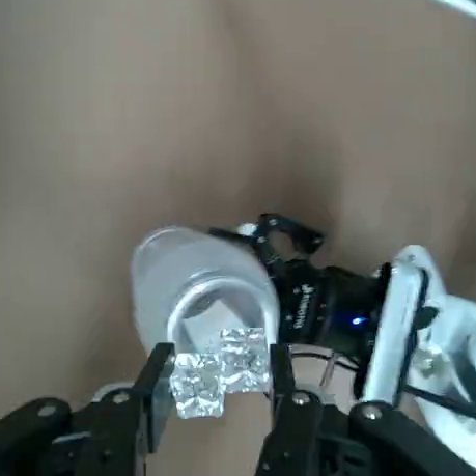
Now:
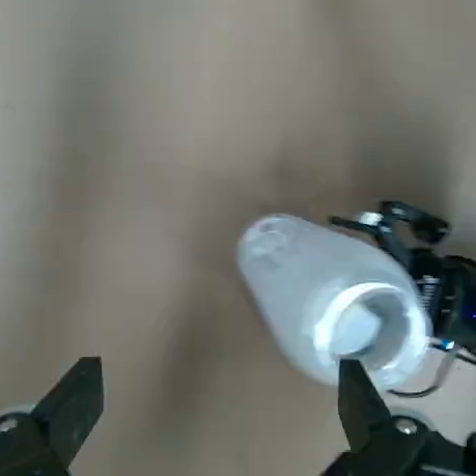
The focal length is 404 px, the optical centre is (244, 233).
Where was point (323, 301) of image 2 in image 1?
[174, 297]
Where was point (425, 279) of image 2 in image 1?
[303, 289]
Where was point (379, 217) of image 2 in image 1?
[255, 227]
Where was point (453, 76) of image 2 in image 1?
[336, 101]
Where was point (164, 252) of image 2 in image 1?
[40, 261]
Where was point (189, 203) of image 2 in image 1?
[69, 210]
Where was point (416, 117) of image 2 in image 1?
[302, 136]
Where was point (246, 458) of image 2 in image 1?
out of view
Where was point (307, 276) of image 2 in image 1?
[166, 274]
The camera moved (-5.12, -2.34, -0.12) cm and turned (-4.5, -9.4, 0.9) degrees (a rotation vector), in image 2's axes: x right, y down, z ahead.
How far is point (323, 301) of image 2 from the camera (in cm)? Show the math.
Match in image 1: (174, 297)
Lens distortion: small
Corrected for the turn = (174, 297) rotated by (4.5, 9.4, -0.9) degrees = (242, 265)
Shift in x = 242 - 323 = -81 px
Pixels from centre = 242 - 244 = -2 px
Depth = (focal length * move right - pixels from centre * move ahead) / shift = (404 * (-5.12) - (-2) * (-0.12)) / (-81) = (-2068.48 - 0.24) / (-81) = -2068.72 / (-81) = 25.5 cm
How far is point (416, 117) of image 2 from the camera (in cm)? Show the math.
Match in image 1: (302, 136)
Lens distortion: small
Corrected for the turn = (302, 136) rotated by (4.5, 9.4, -0.9) degrees = (372, 96)
Shift in x = 372 - 416 = -44 px
Pixels from centre = 372 - 244 = 128 px
Depth = (focal length * move right - pixels from centre * move ahead) / shift = (404 * (-5.12) - 128 * (-0.12)) / (-44) = (-2068.48 - (-15.36)) / (-44) = -2053.12 / (-44) = 46.7 cm
